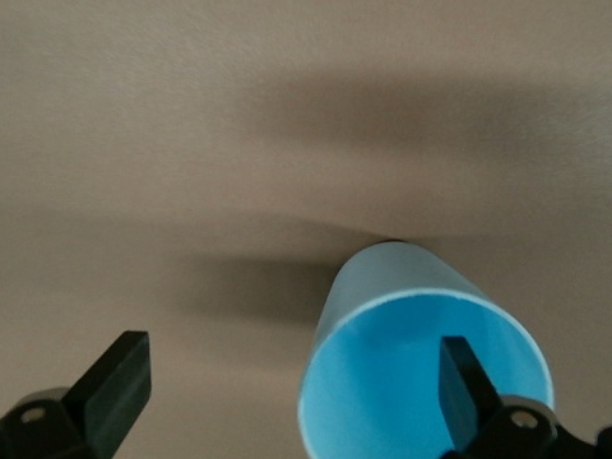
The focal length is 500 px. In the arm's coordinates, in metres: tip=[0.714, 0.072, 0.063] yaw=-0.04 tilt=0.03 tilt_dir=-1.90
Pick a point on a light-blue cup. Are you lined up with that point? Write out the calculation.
Light-blue cup: pixel (369, 413)
Where the gripper would land: (305, 288)
Offset right in the image ≈ 0.026 m
Offset up in the image ≈ -0.035 m
Image right, in the arm's axes = (cos(yaw), sin(yaw)) = (cos(-0.04), sin(-0.04)) = (0.999, -0.040)
Image up, in the arm's axes = (-sin(yaw), cos(yaw)) = (0.040, 0.999)
Move = offset right * image right + offset up * image up = 0.026 * (0.999, -0.040) + (-0.035) * (0.040, 0.999) = (0.025, -0.036) m
New position = tip + move = (0.714, 0.072) + (0.025, -0.036) = (0.739, 0.036) m
Length of the move = sqrt(0.025^2 + (-0.036)^2) = 0.044 m
Lined up (within 0.02 m)? 0.044 >= 0.02, so no
